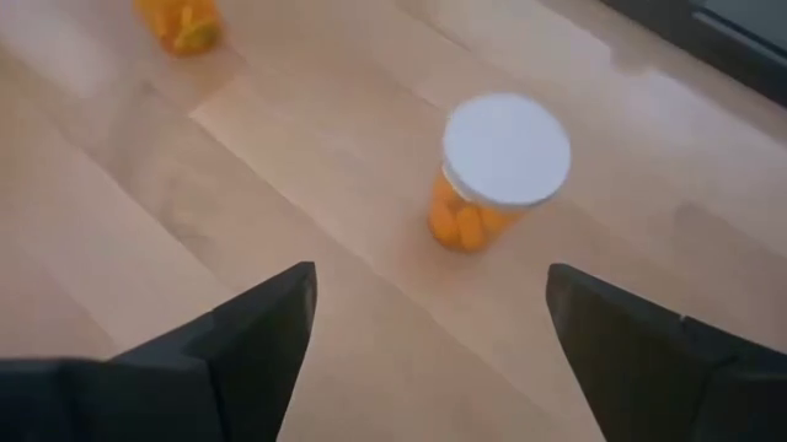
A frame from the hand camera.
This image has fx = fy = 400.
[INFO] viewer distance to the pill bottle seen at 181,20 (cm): 21.5
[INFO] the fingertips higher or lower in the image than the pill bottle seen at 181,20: lower
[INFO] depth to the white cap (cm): 14.3
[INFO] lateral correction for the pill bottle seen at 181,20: left
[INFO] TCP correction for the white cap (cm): right by 3.1, then up by 3.0
